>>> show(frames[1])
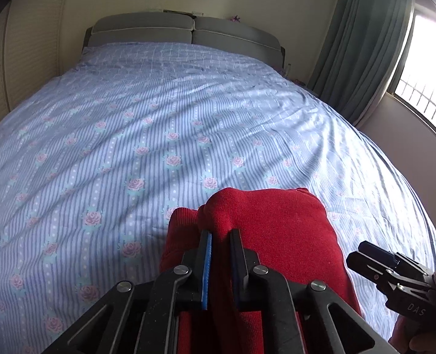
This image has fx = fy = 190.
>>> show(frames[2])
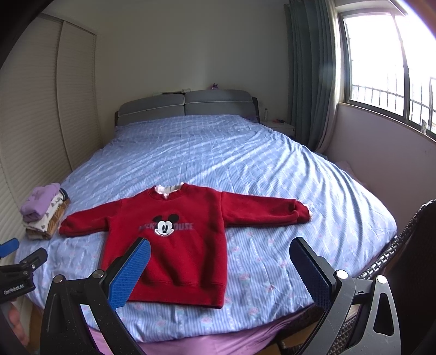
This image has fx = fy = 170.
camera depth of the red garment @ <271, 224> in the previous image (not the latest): 13.3 cm
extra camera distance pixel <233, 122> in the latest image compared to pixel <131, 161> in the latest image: 72.9 cm
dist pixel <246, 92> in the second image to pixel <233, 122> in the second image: 75.8 cm
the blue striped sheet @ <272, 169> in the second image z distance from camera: 74.6 cm
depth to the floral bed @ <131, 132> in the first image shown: 29.9 cm
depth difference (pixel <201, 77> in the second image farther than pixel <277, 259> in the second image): 156.9 cm
